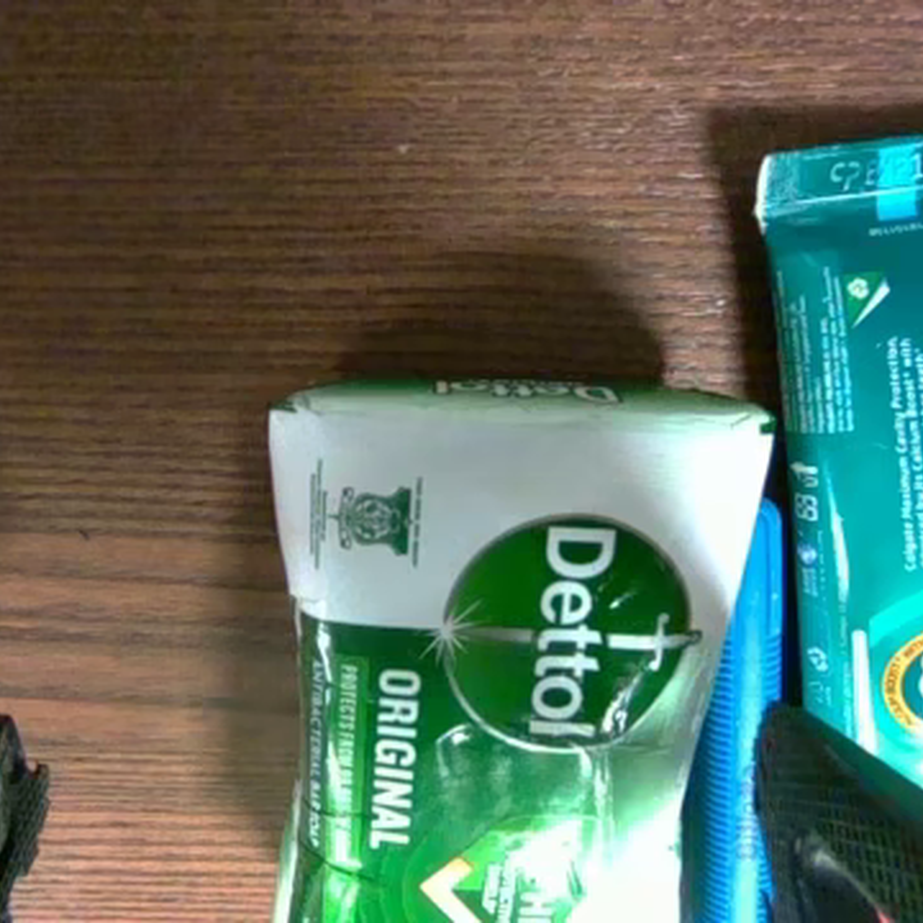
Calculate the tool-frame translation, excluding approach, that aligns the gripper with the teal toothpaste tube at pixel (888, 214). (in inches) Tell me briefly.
Move the gripper 2.6 inches right and 2.2 inches up.

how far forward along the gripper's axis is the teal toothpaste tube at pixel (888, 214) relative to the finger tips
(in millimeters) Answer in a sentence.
Ignoring sideways offset, the teal toothpaste tube at pixel (888, 214) is ahead of the fingertips along the gripper's axis by 35 millimeters.

